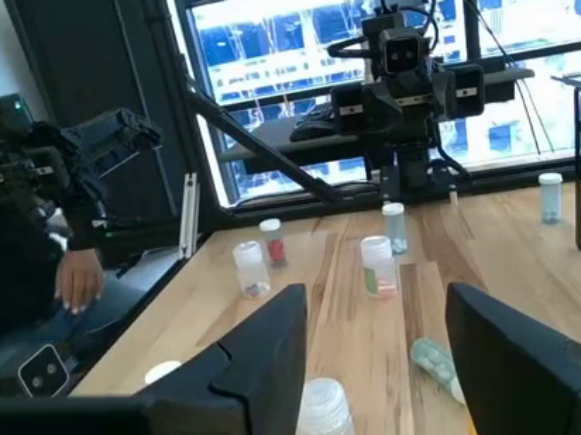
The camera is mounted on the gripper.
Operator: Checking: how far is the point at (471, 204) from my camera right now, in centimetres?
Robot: approximately 67 cm
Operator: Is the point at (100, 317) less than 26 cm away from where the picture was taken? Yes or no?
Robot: no
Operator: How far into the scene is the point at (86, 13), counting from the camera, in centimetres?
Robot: approximately 183 cm
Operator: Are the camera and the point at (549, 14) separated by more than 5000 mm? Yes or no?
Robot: no
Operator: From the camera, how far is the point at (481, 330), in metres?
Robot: approximately 0.08 m
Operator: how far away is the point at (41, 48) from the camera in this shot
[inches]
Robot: approximately 72 in
